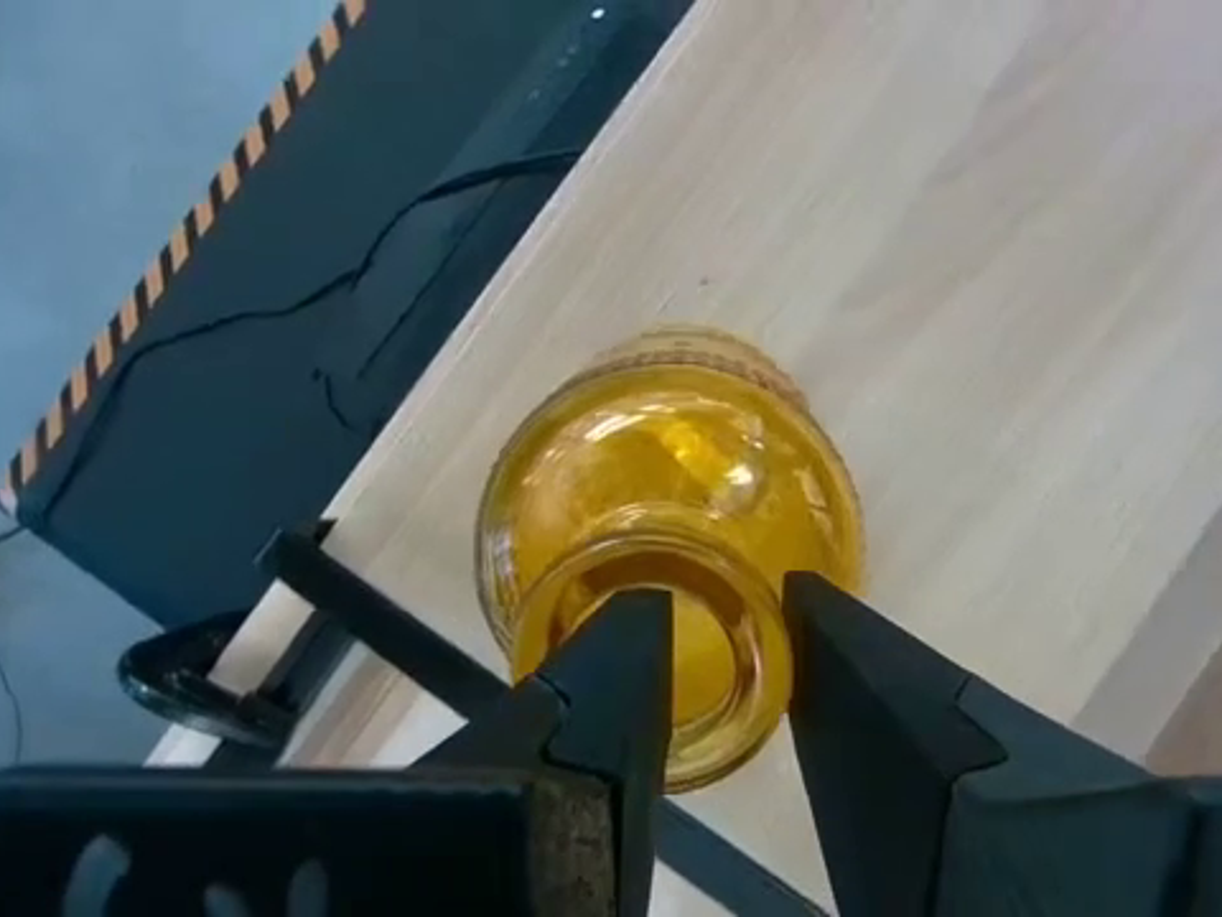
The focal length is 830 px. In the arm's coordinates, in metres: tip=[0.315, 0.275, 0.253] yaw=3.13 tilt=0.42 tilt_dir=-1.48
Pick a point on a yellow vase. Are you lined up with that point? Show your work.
Yellow vase: at (670, 485)
Going straight down, the gripper lands at: (738, 609)
Offset right in the image ~ -0.009 m
Offset up in the image ~ 0.017 m
Image right, in the arm's axes = (cos(yaw), sin(yaw)) = (cos(3.13), sin(3.13)) = (-1.000, 0.012)
Image up, in the arm's axes = (-sin(yaw), cos(yaw)) = (-0.012, -1.000)
Move = offset right * image right + offset up * image up = -0.009 * (-1.000, 0.012) + 0.017 * (-0.012, -1.000) = (0.009, -0.017) m
New position = tip + move = (0.315, 0.275) + (0.009, -0.017) = (0.324, 0.258) m
Distance to move = sqrt(0.009**2 + (-0.017)**2) = 0.019 m
Lined up (within 0.02 m)? 0.019 < 0.02, so yes
